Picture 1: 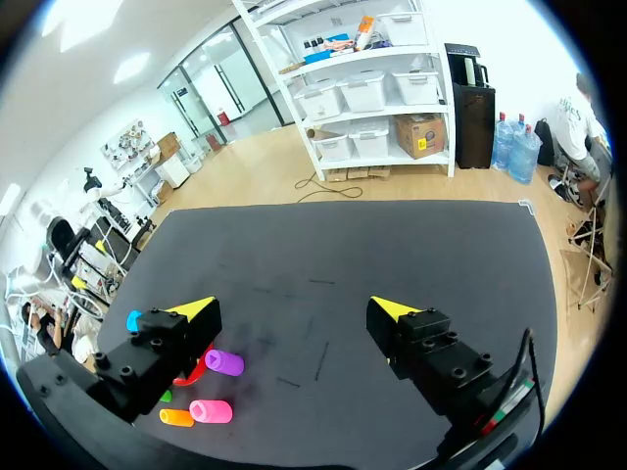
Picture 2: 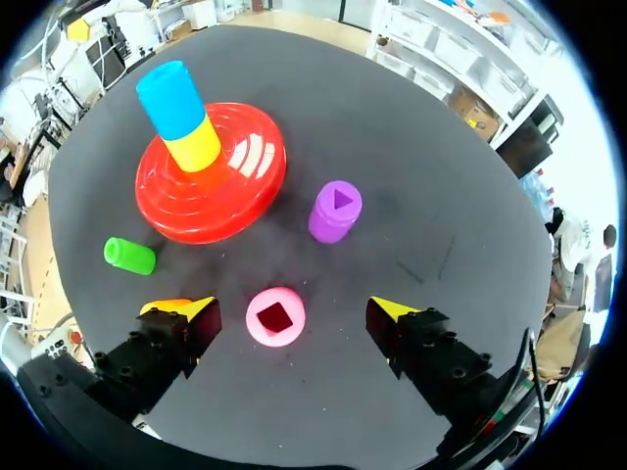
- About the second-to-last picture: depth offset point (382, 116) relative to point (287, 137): -1.5 meters
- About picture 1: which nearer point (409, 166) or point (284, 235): point (284, 235)
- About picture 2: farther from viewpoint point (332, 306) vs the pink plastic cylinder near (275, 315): point (332, 306)
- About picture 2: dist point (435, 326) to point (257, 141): 0.2 meters
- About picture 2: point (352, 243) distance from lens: 0.2 meters
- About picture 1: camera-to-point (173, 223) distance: 0.7 meters
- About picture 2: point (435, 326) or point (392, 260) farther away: point (392, 260)
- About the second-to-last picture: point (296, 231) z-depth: 0.4 meters
